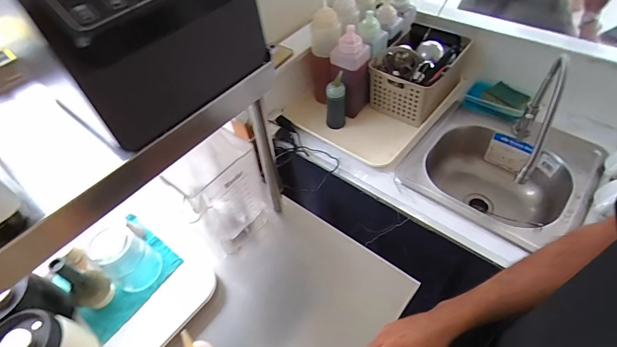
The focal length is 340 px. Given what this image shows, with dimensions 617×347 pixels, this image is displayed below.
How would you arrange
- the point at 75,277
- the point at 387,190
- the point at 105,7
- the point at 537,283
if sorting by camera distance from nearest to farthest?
the point at 105,7, the point at 537,283, the point at 75,277, the point at 387,190

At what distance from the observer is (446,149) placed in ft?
2.950

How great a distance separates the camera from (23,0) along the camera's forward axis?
25.4cm

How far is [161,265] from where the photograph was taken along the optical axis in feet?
2.173

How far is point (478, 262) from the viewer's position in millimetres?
685

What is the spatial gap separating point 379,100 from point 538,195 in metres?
0.462

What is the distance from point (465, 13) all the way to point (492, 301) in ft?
2.859

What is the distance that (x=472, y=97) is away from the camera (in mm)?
939

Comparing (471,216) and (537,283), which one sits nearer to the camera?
(537,283)

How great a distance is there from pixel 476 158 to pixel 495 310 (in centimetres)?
58.1

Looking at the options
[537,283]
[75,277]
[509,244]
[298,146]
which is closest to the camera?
[537,283]

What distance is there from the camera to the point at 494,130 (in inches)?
35.62

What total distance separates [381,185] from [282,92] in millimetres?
363

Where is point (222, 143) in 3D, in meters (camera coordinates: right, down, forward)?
(-0.181, -0.063, 0.721)

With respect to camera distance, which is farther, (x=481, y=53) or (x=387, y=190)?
(x=481, y=53)

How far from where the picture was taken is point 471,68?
35.92 inches

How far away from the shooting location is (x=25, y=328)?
49.1 cm

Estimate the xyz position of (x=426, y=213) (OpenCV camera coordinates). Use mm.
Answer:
(257, 87, 745)

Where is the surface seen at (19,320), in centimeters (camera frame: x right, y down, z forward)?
(-41.3, 21.1, 49.1)

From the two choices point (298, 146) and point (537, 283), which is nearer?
point (537, 283)

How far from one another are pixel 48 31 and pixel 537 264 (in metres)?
0.582

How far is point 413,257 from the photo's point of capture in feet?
2.651

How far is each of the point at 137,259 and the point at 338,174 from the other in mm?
464
